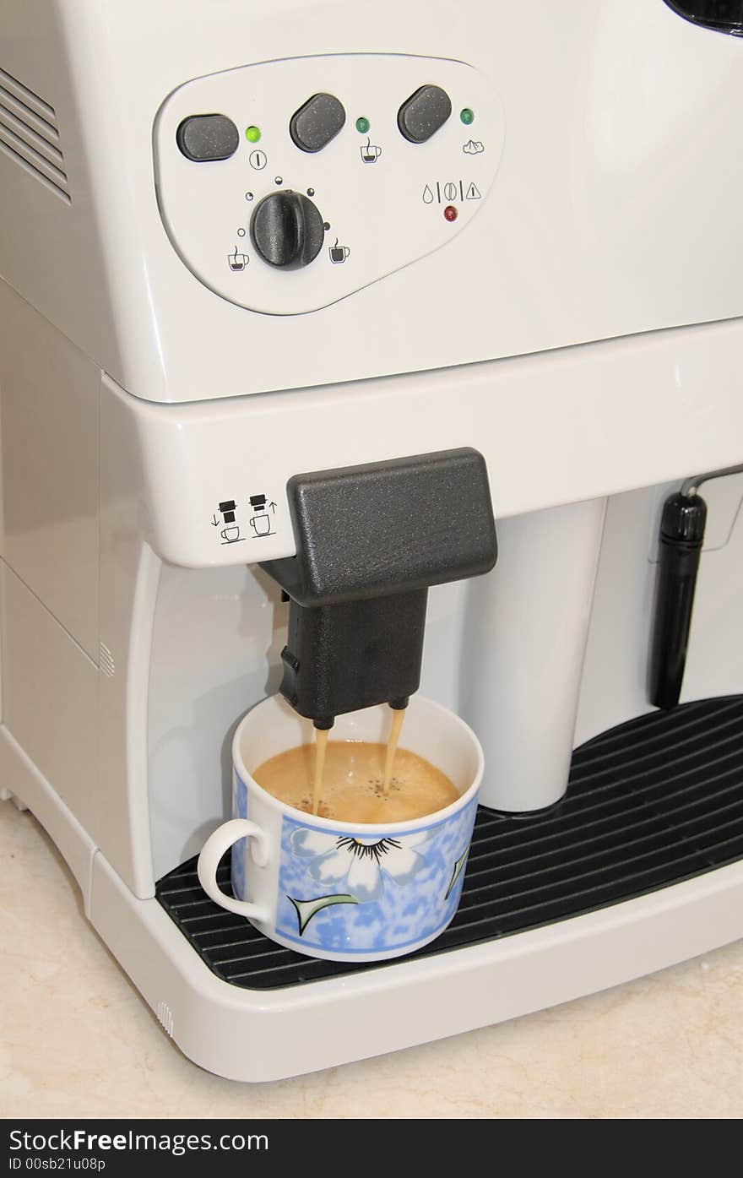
Would a 20 centimetres slot accommodate the ceramic coffee cup @ <346, 858> widthwise?
Yes
Okay, and how long is the black spout nozzle @ <376, 574>? Spell it out.
Nine centimetres
How far away from the viewer does the ceramic coffee cup @ <346, 858> sit? Spell it out.
Seventy-four centimetres
Work out how far the black spout nozzle @ <376, 574> is from the camera's viewpoint. Spell it out.
Sixty-five centimetres
